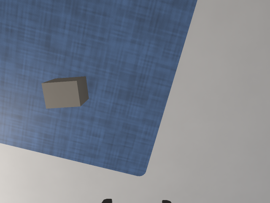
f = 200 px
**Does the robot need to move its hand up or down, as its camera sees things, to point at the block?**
Up

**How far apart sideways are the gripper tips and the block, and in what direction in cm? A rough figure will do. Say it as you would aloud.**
Left ten centimetres

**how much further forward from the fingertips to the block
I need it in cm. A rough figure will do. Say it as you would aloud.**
Eighteen centimetres

